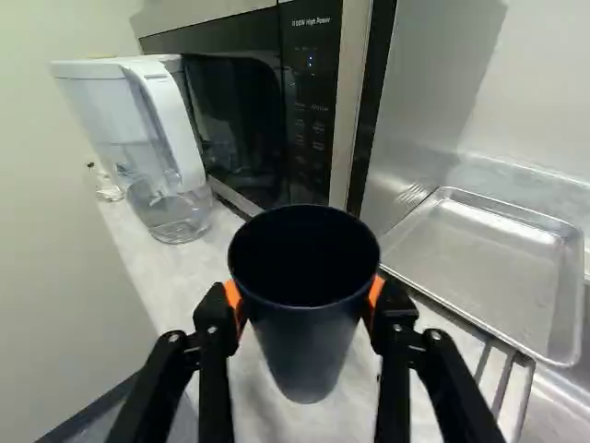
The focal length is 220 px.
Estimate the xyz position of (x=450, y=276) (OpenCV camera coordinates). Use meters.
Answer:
(0.213, 0.066, 0.318)

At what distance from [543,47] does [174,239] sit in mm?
696

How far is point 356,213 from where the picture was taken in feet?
0.786

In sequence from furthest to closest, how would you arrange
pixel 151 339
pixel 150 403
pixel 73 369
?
pixel 151 339 > pixel 73 369 > pixel 150 403

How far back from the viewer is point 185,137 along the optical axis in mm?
240

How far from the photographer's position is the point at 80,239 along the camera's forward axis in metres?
0.615

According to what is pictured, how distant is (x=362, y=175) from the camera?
0.213 meters

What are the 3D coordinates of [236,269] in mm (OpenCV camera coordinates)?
(-40, 23, 133)

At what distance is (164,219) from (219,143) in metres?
0.152

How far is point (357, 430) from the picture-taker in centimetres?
19.0

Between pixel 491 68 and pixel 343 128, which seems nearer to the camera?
pixel 343 128

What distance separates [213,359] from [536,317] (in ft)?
1.194

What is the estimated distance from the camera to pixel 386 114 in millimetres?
195

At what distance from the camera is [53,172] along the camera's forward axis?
0.516 meters

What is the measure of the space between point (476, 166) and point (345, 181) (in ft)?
1.389

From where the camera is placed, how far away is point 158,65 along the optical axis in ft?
0.727

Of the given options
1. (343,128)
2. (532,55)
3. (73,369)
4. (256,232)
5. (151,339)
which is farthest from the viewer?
(151,339)

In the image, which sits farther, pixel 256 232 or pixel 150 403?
pixel 256 232

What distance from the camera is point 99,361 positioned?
0.809 metres

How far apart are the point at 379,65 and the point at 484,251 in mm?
354

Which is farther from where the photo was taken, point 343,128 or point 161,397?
point 343,128

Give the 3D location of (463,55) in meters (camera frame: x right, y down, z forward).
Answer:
(0.196, -0.214, 0.262)

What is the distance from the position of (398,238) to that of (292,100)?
0.278 meters
